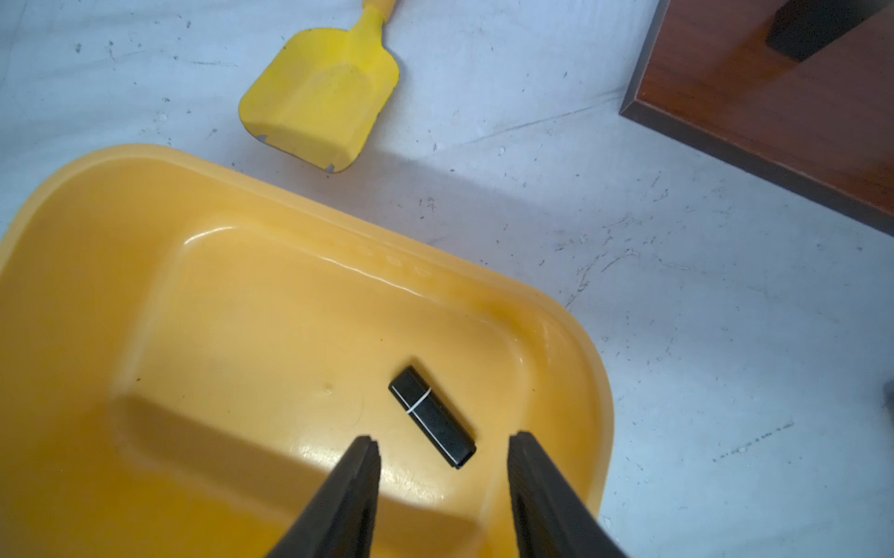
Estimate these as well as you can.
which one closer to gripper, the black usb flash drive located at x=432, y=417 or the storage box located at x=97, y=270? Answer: black usb flash drive
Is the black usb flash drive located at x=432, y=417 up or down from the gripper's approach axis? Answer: down
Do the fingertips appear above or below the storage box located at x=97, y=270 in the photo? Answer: below
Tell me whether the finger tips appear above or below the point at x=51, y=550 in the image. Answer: above
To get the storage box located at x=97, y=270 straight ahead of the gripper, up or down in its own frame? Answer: up
